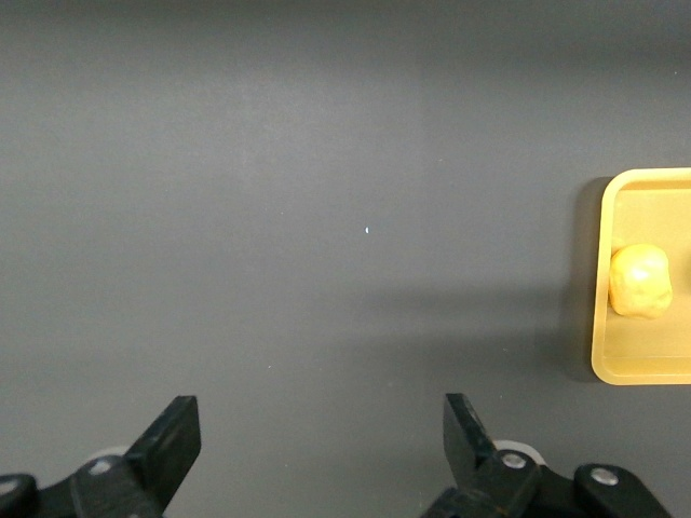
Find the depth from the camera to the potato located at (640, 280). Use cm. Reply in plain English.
The range from the camera to the potato located at (640, 280) is 47.0 centimetres.

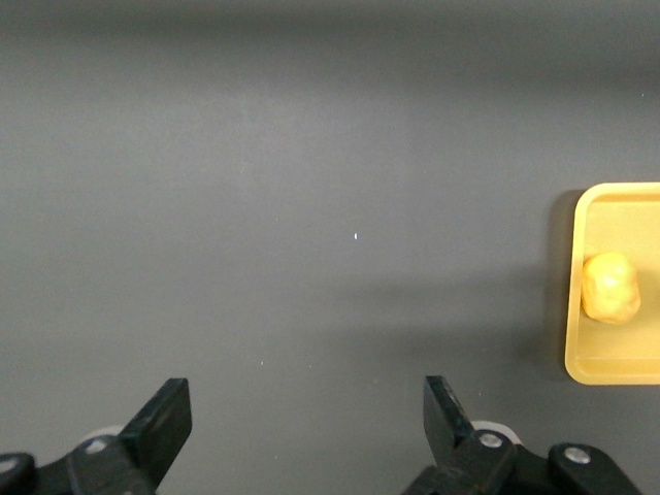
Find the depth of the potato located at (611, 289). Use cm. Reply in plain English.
The range from the camera to the potato located at (611, 289) is 48.1 centimetres.

